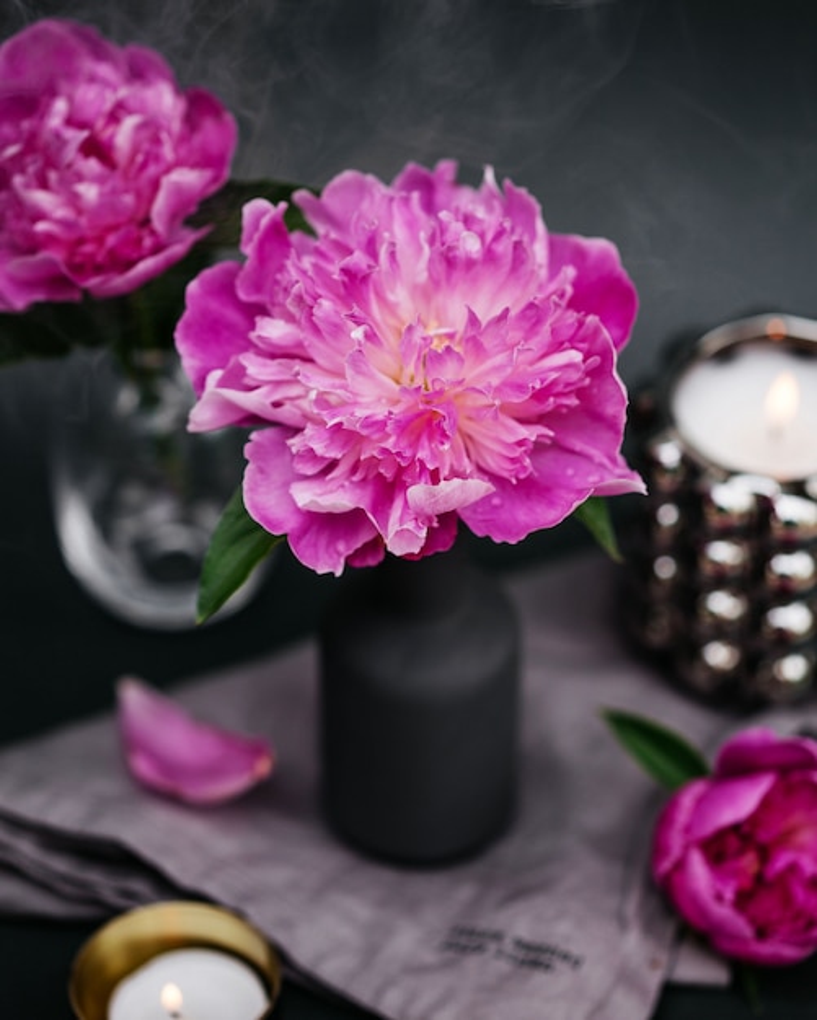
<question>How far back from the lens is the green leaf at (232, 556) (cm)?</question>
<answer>Around 73.1 centimeters</answer>
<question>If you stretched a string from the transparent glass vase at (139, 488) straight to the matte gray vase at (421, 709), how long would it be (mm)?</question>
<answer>Around 210 millimeters</answer>
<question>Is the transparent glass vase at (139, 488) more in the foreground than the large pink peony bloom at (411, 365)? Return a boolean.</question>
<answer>False</answer>
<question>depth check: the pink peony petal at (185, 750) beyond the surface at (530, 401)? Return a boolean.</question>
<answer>True</answer>
